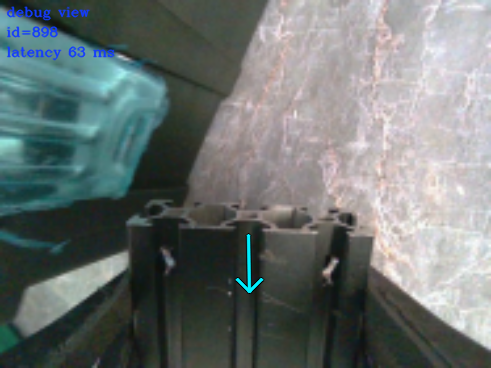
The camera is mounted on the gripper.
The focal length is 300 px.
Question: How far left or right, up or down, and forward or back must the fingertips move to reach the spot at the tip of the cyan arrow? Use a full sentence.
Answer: The move that takes the tool tip to the spot at the tip of the cyan arrow, in its own frame, is 1 mm left, 16 mm up and 16 mm back.

